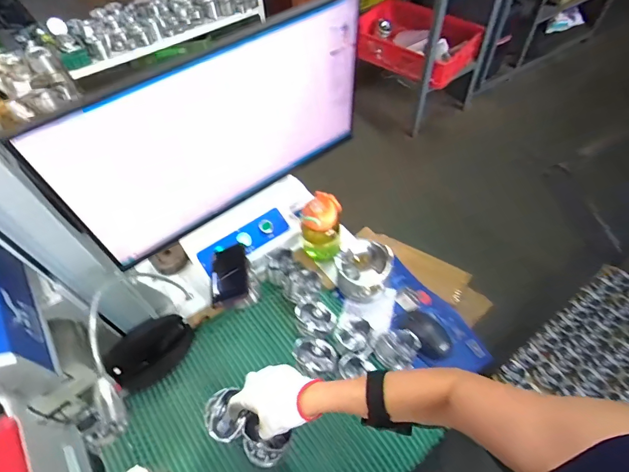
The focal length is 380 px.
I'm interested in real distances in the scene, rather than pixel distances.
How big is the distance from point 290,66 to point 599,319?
4.383ft

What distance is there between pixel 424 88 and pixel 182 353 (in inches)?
73.71

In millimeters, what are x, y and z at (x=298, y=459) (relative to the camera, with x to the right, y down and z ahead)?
(-27, 378, 646)

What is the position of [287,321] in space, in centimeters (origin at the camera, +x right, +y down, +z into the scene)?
(-5.6, 17.7, 78.7)

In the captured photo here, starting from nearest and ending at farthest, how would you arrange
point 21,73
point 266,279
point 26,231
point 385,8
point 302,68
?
point 26,231 < point 302,68 < point 266,279 < point 21,73 < point 385,8

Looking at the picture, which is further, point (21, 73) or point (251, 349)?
point (21, 73)

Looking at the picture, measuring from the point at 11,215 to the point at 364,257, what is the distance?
0.609 m

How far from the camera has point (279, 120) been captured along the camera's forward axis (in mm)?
695

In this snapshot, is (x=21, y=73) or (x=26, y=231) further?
(x=21, y=73)

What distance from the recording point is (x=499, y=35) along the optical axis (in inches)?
79.88

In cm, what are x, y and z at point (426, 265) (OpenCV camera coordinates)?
(51.9, 13.9, 177.2)

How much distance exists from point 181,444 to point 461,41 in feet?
7.020

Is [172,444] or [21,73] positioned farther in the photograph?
[21,73]

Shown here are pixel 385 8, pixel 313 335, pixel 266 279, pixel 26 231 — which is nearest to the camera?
pixel 26 231

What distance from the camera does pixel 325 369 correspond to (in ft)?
2.298

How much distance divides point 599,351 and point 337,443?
1.048m

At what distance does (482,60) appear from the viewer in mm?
2155

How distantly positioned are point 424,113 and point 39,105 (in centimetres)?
195.1

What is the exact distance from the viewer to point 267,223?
35.58 inches

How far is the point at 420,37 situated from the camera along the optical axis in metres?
2.308

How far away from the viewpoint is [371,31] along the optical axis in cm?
210.5

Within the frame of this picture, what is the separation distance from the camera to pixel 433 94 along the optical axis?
2240 mm

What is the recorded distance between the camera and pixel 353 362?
706 millimetres
